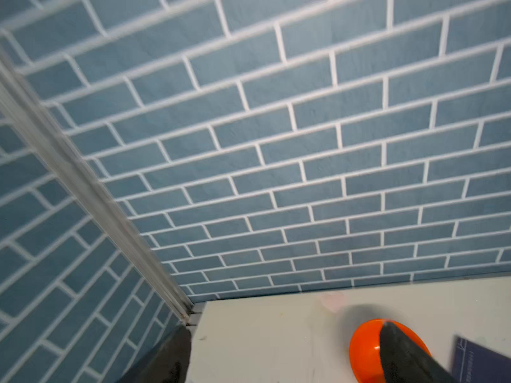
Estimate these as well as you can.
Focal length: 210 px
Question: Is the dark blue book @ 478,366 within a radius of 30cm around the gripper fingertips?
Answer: no

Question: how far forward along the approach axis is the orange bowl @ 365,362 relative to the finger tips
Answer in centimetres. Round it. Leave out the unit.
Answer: 14

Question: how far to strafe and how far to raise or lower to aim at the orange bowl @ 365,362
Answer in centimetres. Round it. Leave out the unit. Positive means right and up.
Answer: 13, -28

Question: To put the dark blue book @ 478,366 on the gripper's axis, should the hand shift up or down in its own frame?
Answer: down

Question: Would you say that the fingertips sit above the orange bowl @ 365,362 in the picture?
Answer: yes

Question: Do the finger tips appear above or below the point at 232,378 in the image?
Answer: above

